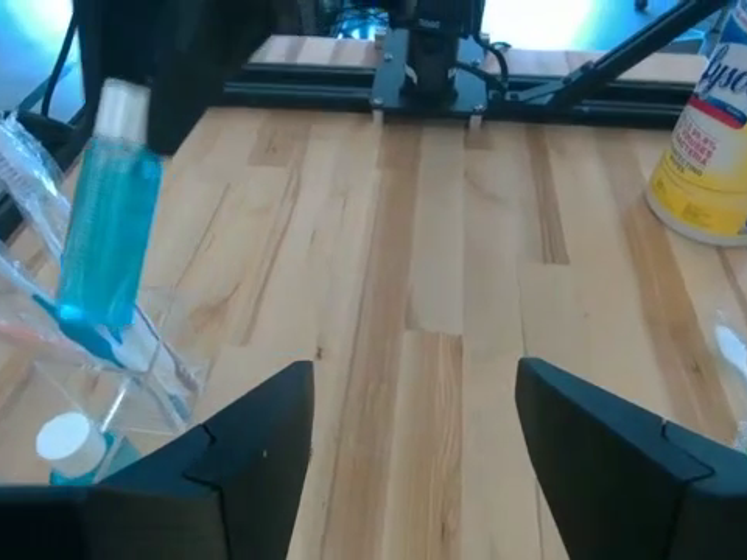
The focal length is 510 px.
Which way should you move, and how far in each direction, so you point directly at the white cap at [69, 437]? No need to be exact. Use a full sentence.
Answer:
Move 148 millimeters to the left and 86 millimeters down to align with the white cap at [69, 437].
State the up/down offset of the bottle at [117, 189] from the gripper's pointing line in the end effector's frame. No need to be exact. Tell me briefly.
Answer:
25 millimeters up.
What lateral correction lines the TCP up with the bottle at [117, 189]? No need to be exact. Tell me briefly.
Answer:
Approximately 108 millimeters to the left.
What's the along-axis gap between the gripper tips and the bottle at [117, 189]? No need to be exact. Tell me briefly.
Answer:
That'd be 93 millimeters.
